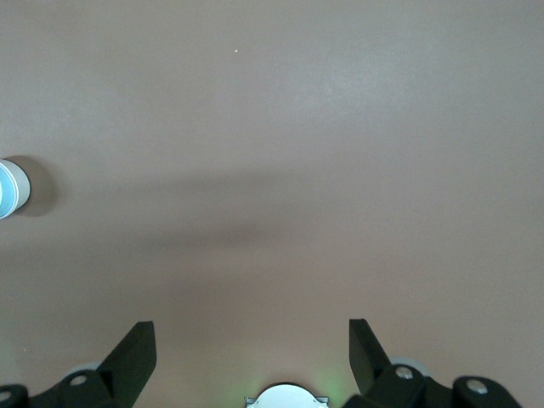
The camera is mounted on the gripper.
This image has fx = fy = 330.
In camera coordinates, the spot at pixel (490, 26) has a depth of 53 cm.
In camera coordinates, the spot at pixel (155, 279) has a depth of 68 cm.
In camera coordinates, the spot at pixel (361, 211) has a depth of 62 cm.
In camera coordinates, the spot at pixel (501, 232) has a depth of 61 cm.
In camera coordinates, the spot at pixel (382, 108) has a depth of 57 cm.
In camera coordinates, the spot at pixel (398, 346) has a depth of 69 cm.
